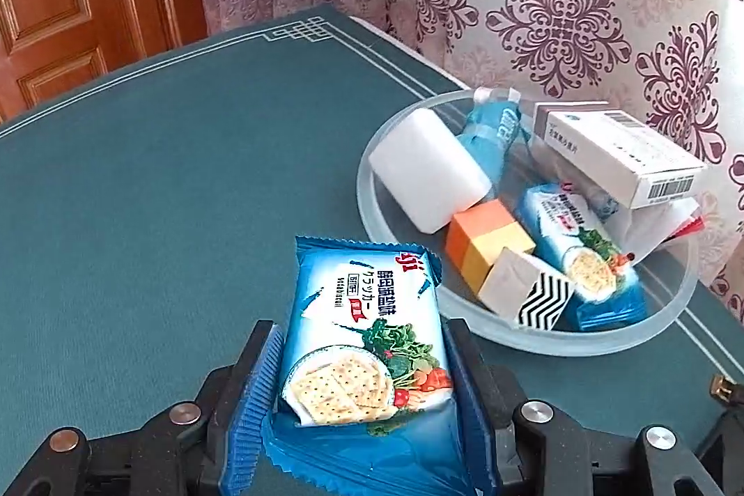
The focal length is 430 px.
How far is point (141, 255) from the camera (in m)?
0.252
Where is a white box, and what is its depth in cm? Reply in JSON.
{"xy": [618, 152], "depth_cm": 18.9}
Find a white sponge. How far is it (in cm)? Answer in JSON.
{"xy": [423, 168], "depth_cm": 23.0}
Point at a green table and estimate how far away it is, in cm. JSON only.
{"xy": [49, 251], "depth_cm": 25.2}
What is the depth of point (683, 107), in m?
0.257
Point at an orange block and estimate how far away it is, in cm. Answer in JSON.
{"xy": [486, 244], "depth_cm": 21.5}
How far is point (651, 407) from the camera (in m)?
0.177
